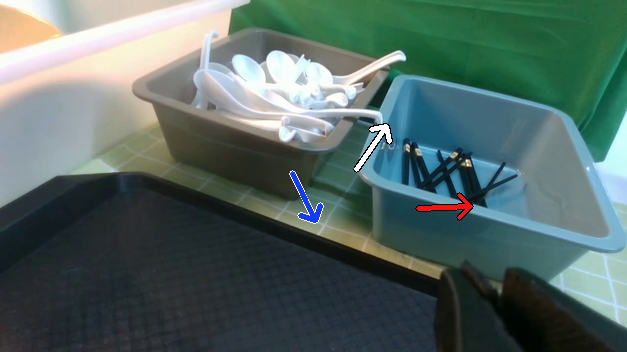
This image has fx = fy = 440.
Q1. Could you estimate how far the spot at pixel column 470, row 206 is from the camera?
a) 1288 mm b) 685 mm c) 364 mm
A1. c) 364 mm

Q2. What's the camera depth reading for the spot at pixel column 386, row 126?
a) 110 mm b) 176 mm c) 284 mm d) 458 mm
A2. d) 458 mm

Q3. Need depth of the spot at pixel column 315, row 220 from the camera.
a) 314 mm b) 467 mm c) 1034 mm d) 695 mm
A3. b) 467 mm

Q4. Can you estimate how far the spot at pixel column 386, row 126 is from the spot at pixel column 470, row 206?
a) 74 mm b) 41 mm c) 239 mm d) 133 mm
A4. d) 133 mm

